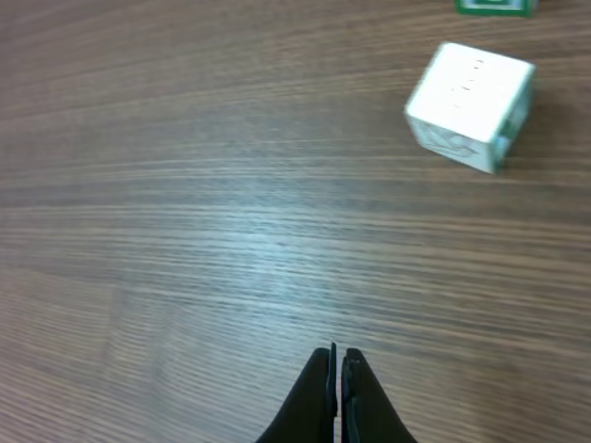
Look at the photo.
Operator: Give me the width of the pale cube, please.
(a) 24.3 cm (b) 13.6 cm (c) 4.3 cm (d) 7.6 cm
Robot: c
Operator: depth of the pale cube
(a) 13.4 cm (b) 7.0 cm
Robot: a
